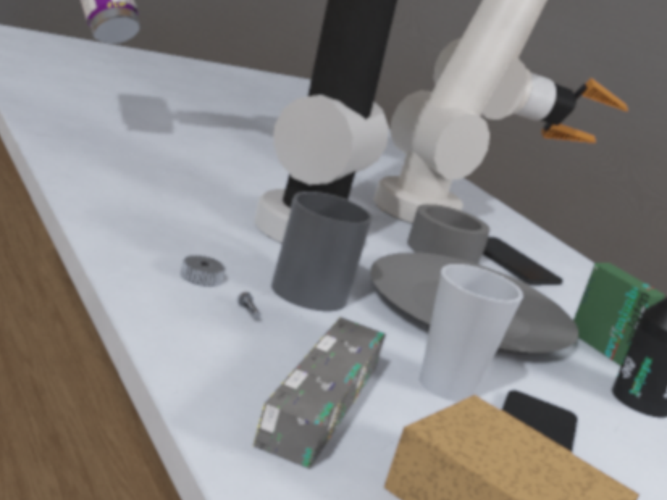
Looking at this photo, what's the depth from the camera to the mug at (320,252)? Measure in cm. About 90.4 cm
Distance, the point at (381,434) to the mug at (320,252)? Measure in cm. About 22.7 cm
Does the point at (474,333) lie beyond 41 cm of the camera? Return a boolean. True
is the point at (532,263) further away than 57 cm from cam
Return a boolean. True
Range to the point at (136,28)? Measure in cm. About 116.1 cm
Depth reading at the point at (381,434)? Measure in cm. About 73.7 cm
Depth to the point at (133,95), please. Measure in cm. About 153.3 cm
